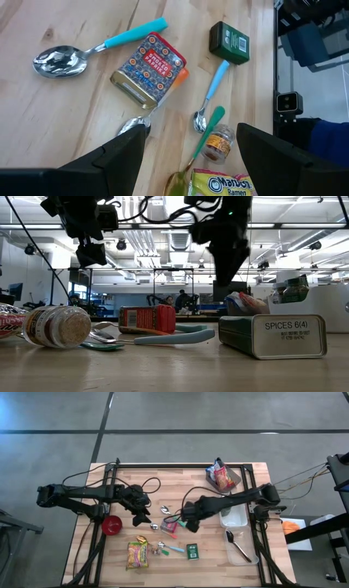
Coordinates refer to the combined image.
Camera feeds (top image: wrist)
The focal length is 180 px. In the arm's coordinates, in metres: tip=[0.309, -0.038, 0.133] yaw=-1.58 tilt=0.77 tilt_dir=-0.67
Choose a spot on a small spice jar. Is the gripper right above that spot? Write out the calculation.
Small spice jar: pixel (216, 144)
Where the gripper would land: (127, 136)
Offset right in the image ≈ 0.124 m
Offset up in the image ≈ -0.012 m
Image right, in the arm's axes = (cos(yaw), sin(yaw)) = (cos(-1.58), sin(-1.58)) = (-0.009, -1.000)
Image up, in the arm's axes = (-sin(yaw), cos(yaw)) = (1.000, -0.009)
Move = offset right × image right + offset up × image up = 0.124 × (-0.009, -1.000) + (-0.012) × (1.000, -0.009) = (-0.013, -0.124) m
Goal = tip + move = (0.309, -0.038) + (-0.013, -0.124) = (0.296, -0.162) m
Length of the move = √((-0.013)² + (-0.124)²) = 0.125 m
Lined up (within 0.02 m)? 0.125 ≥ 0.02, so no
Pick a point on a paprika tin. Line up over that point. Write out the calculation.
Paprika tin: pixel (150, 68)
Where the gripper would land: (127, 136)
Offset right in the image ≈ 0.011 m
Offset up in the image ≈ 0.082 m
Image right, in the arm's axes = (cos(yaw), sin(yaw)) = (cos(-1.58), sin(-1.58)) = (-0.009, -1.000)
Image up, in the arm's axes = (-sin(yaw), cos(yaw)) = (1.000, -0.009)
Move = offset right × image right + offset up × image up = 0.011 × (-0.009, -1.000) + 0.082 × (1.000, -0.009) = (0.082, -0.012) m
Goal = tip + move = (0.309, -0.038) + (0.082, -0.012) = (0.391, -0.050) m
Length of the move = √(0.082² + (-0.012)²) = 0.083 m
Lined up before moving (within 0.02 m)? 0.083 ≥ 0.02, so no
